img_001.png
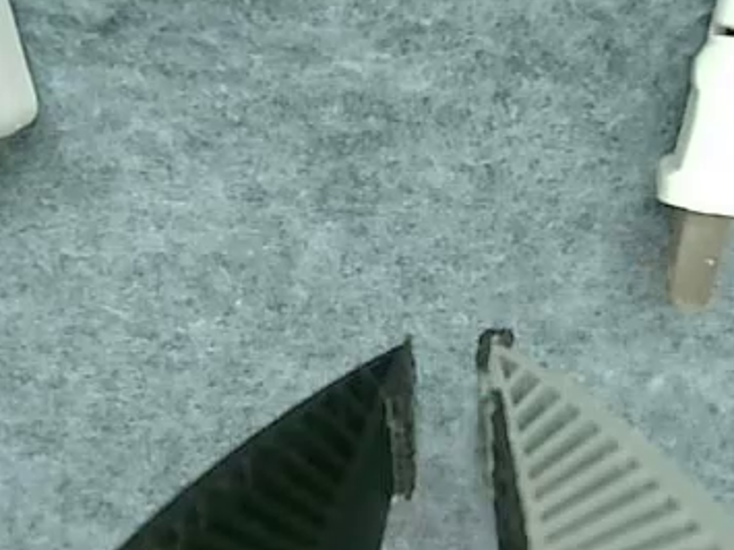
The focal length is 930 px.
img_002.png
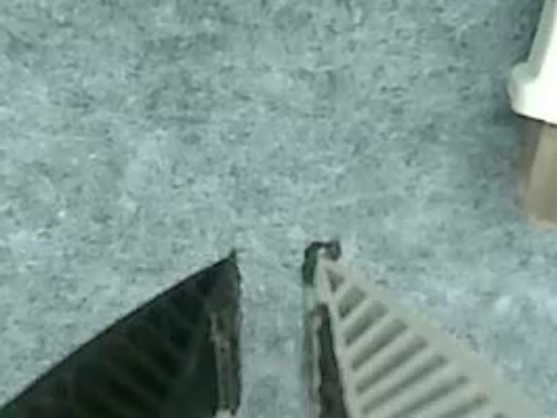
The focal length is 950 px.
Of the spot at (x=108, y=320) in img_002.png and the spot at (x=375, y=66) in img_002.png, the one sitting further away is the spot at (x=108, y=320) in img_002.png.
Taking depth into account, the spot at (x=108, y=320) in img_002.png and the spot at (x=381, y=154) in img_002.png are 2 inches apart.
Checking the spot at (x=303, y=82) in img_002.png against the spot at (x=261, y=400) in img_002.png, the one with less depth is the spot at (x=303, y=82) in img_002.png.
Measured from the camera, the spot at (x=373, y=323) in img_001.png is 6 inches away.
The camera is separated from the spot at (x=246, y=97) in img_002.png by 6 inches.
